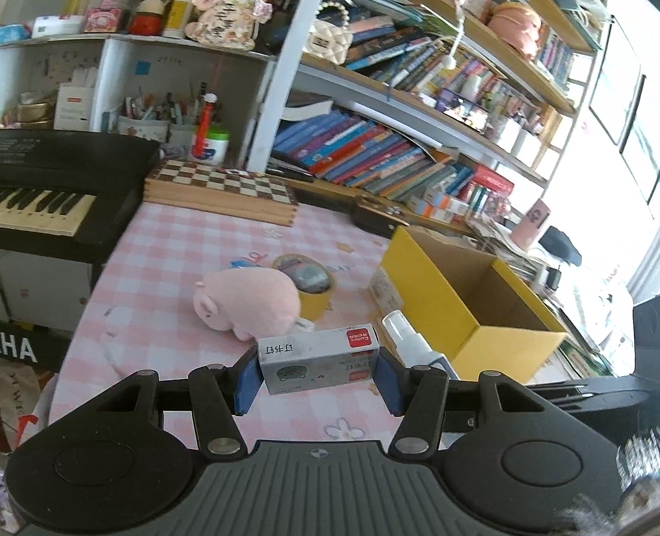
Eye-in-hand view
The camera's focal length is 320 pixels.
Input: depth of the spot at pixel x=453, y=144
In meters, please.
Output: 0.957
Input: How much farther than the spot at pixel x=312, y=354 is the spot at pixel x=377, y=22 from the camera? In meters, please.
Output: 0.447
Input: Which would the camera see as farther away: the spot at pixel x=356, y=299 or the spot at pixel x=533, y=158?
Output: spot at pixel x=533, y=158
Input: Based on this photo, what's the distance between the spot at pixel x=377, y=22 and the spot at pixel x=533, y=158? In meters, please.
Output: 0.643
